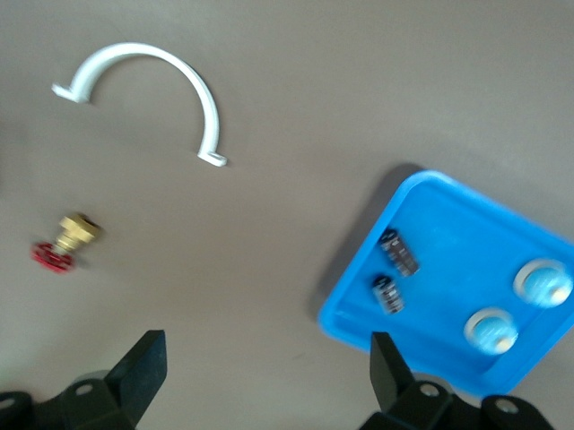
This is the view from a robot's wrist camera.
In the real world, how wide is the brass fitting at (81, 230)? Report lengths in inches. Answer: 2.0 in
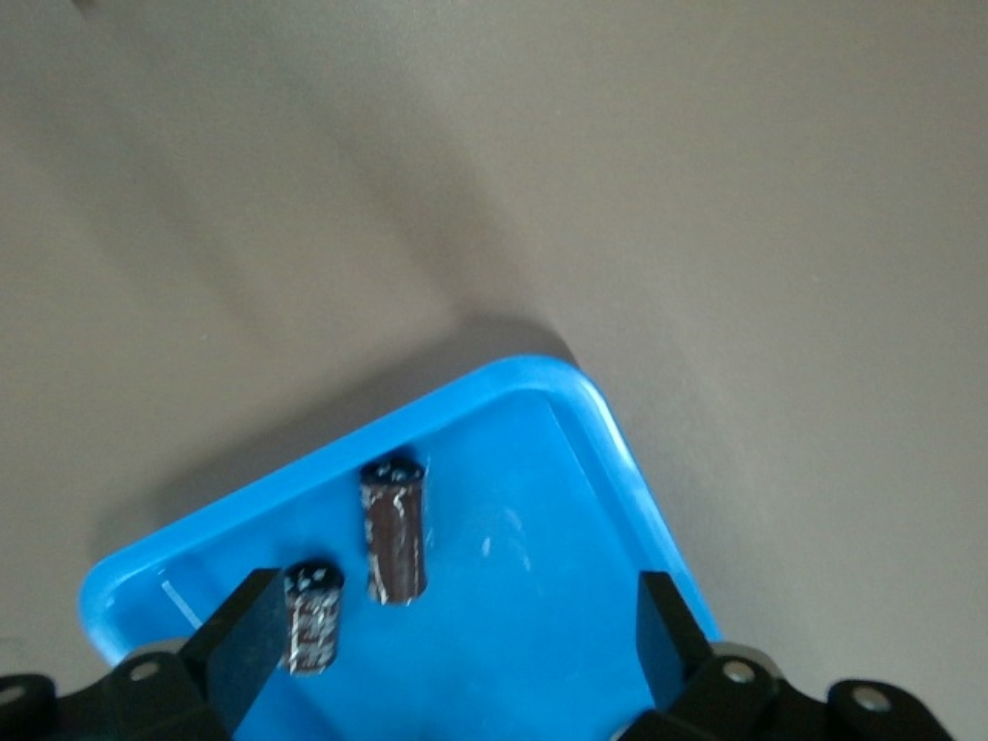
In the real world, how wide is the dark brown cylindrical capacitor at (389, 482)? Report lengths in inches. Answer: 1.0 in
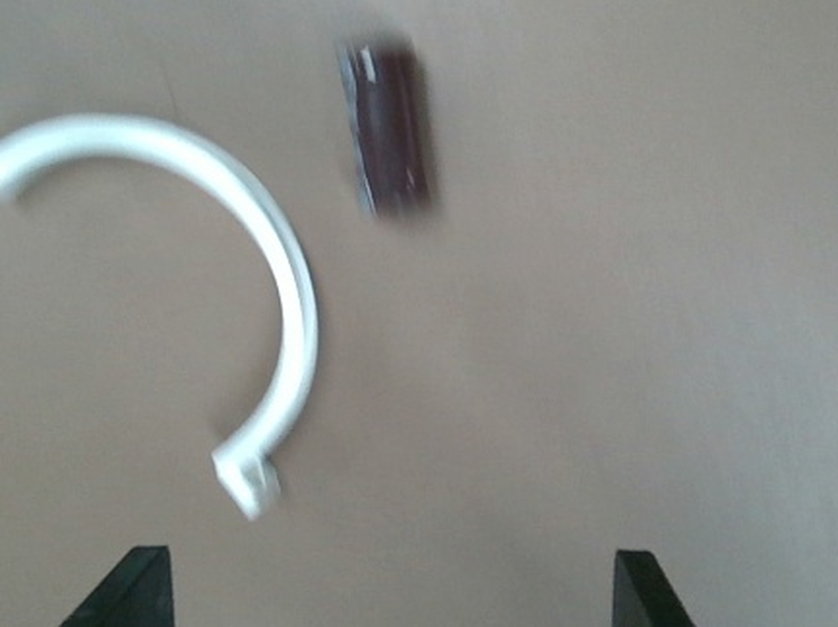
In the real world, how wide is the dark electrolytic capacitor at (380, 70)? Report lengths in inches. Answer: 1.0 in
